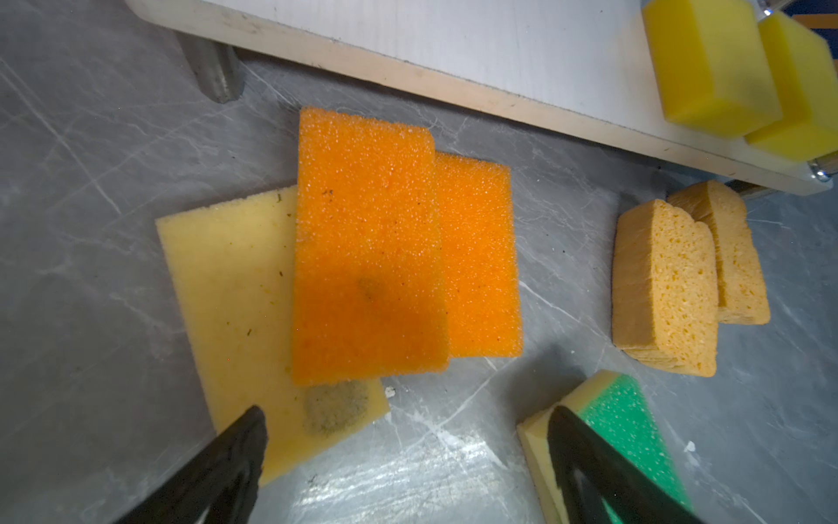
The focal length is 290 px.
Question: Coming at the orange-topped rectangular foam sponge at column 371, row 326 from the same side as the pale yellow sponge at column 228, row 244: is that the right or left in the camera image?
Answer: Left

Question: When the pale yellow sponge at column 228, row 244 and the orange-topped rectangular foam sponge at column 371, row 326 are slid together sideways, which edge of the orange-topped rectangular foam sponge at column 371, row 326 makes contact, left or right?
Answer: Left

